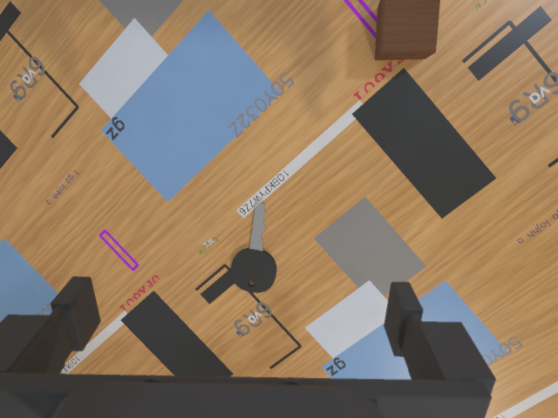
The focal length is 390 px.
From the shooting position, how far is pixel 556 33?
190mm

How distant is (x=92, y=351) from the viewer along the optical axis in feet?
0.90

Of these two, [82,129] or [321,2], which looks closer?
[321,2]

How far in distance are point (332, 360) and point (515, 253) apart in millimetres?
125

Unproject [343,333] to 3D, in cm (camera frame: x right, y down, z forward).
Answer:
(4.0, 7.7, 24.2)

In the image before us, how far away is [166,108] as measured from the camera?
0.740 ft

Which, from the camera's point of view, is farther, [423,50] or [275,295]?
[275,295]

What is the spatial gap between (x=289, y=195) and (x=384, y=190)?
0.05 meters

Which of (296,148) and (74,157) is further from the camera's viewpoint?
(74,157)

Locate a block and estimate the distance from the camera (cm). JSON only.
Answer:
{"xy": [406, 29], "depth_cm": 17.6}

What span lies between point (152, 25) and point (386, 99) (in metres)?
0.14

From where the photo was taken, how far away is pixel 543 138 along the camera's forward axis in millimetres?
201

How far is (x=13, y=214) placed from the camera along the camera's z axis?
25.7cm

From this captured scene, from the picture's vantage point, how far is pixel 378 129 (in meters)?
0.21

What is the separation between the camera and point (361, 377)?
24.8 cm

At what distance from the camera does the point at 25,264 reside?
264mm

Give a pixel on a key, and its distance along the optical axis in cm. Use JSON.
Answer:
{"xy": [255, 259], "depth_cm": 23.6}

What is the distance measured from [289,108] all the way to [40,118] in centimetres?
15.3

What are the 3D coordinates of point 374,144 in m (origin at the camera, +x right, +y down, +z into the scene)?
(0.052, -0.035, 0.214)
